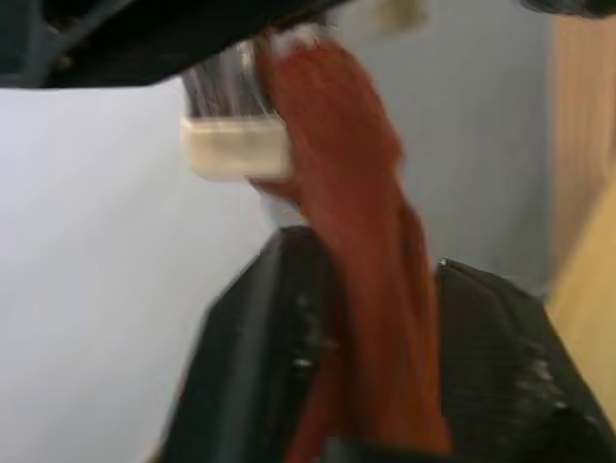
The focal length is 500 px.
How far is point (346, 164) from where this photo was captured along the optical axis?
3.22 inches

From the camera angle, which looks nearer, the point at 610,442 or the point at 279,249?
the point at 610,442

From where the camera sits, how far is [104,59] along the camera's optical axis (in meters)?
0.062

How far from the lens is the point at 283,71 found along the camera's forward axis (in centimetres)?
8.5

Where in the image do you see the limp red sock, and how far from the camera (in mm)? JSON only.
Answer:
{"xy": [358, 184], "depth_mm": 81}

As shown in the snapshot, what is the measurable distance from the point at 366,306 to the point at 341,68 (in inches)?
1.60

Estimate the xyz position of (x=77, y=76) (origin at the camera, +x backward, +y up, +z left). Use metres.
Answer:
(-0.063, 0.019, 0.029)

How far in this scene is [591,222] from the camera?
1.013ft

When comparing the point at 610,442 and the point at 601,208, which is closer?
the point at 610,442

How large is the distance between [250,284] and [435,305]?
31 mm

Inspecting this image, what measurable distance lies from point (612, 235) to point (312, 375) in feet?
0.957

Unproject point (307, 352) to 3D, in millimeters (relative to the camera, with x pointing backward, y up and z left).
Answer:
(-65, -16, 0)

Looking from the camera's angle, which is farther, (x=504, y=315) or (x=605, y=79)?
(x=605, y=79)

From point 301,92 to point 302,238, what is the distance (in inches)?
0.96

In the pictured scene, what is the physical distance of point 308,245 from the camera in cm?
8.2

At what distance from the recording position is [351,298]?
0.257 ft

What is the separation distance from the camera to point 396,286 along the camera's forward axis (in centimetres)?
7.8

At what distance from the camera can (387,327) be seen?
7.6 centimetres
